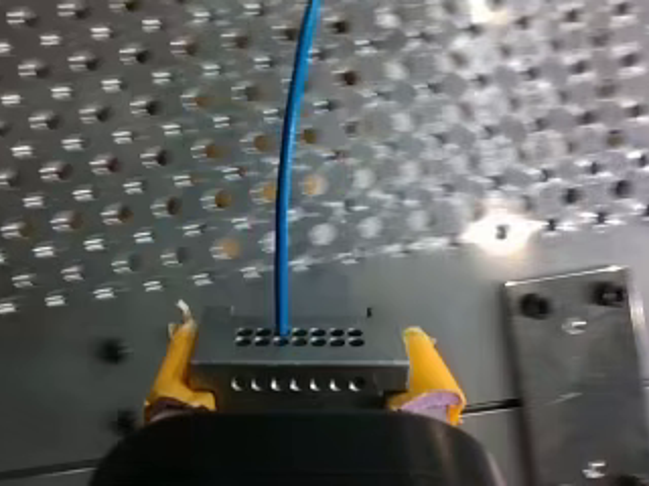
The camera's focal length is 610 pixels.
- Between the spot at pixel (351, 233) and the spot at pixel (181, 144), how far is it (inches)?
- Around 3.0 inches.
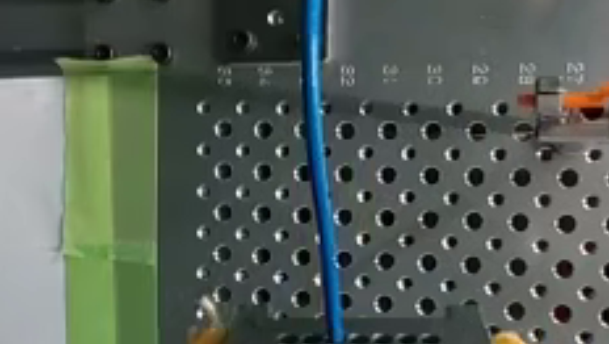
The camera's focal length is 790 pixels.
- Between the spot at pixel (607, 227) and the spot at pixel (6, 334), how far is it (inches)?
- Around 12.0 inches.
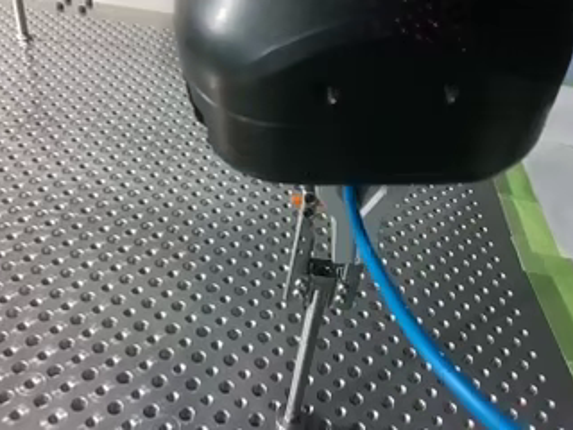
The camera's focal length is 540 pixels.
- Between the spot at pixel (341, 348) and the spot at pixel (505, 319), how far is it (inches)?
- Around 5.4 inches.
